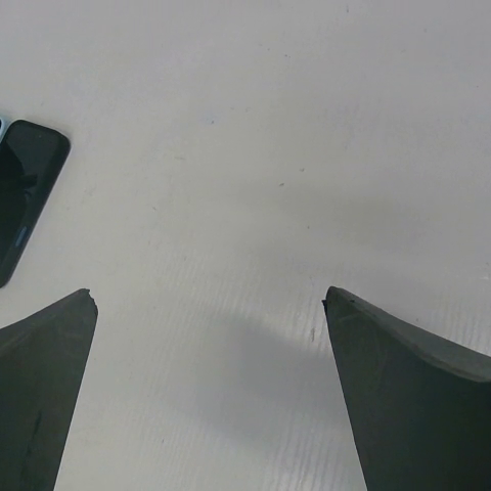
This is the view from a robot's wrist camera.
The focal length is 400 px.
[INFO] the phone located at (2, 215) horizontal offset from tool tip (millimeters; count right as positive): -186
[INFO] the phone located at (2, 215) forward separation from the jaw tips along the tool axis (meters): 0.166
